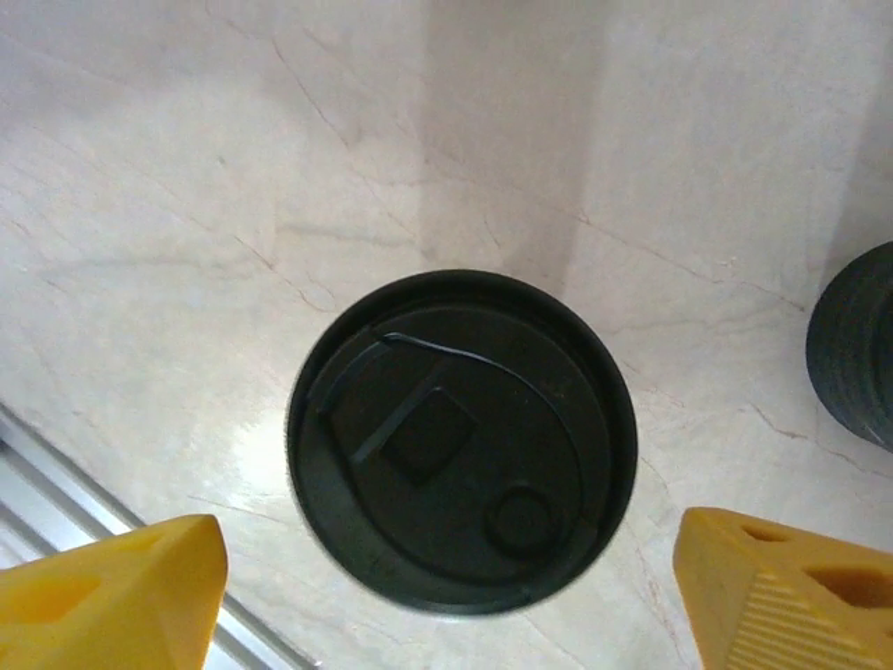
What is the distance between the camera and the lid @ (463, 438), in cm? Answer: Maybe 12.6 cm.
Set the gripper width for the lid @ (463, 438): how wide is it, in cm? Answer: Just about 8.1 cm.
